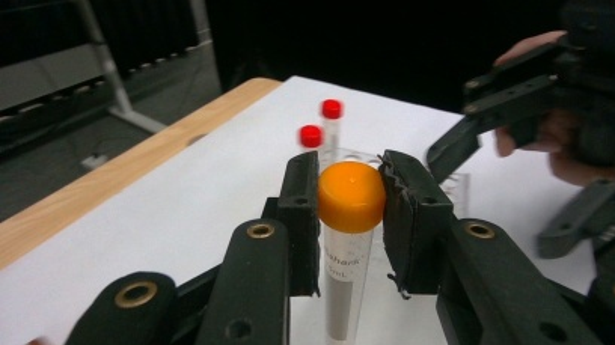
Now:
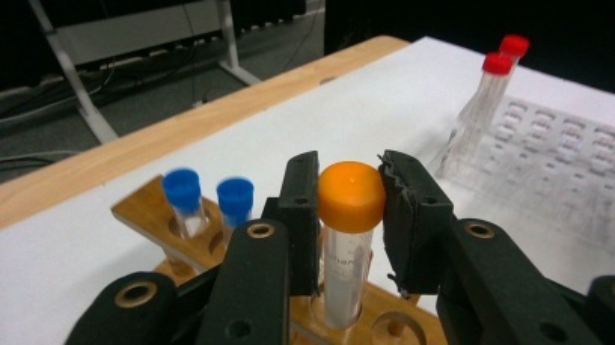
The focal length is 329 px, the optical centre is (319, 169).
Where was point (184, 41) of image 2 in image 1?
[62, 91]
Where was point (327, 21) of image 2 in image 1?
[217, 54]
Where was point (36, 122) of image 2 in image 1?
out of view
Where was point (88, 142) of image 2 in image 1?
out of view
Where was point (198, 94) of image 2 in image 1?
[88, 148]
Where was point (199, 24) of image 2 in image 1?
[75, 73]
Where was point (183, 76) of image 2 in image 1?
[67, 130]
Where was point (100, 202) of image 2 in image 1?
out of view
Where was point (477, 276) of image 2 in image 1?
on the gripper
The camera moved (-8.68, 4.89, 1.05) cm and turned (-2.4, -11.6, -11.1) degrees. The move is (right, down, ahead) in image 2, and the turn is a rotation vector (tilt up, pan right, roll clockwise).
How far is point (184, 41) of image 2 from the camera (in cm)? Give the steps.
In image 1: (62, 91)
Lens distortion: small
Without the rotation = (62, 91) rotated by (2.4, 11.6, 11.1) degrees = (171, 49)
Disparity in x = 171 - 184 = -13 px
Pixels from centre = 171 - 319 = -148 px
Depth = (focal length * move right - pixels from centre * move ahead) / disparity = (329 * (-8.68) - (-148) * 1.05) / (-13) = (-2855.72 - (-155.4)) / (-13) = -2700.32 / (-13) = 207.7 cm
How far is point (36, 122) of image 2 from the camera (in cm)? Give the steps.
In image 1: out of view, so can't triangulate
Depth ≈ 147.6 cm
